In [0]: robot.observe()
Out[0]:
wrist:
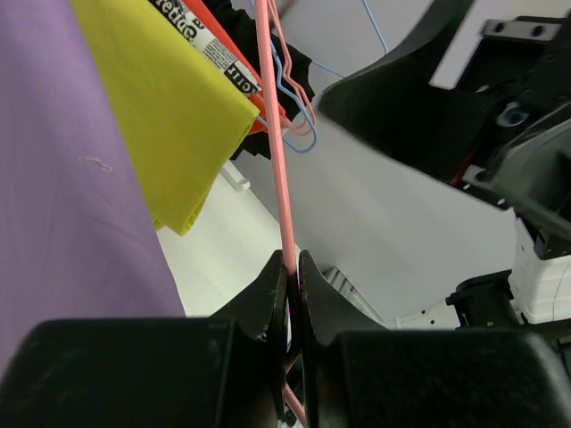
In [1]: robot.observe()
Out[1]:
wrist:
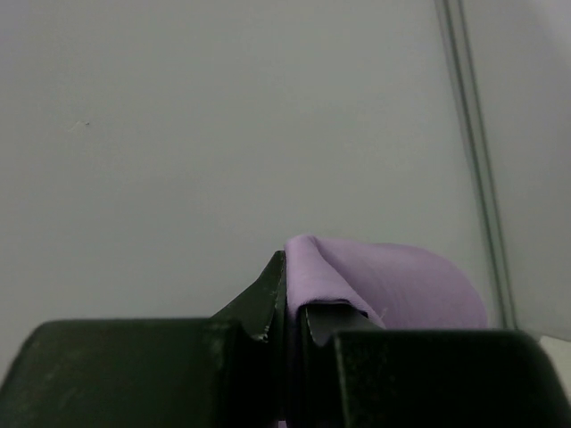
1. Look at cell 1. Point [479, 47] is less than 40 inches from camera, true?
yes
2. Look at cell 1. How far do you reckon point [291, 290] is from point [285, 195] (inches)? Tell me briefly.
My estimate is 11.5 inches.
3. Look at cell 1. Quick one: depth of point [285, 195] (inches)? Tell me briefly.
Roughly 15.3 inches.
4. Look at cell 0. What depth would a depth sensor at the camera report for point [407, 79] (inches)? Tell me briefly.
Estimated at 7.4 inches.
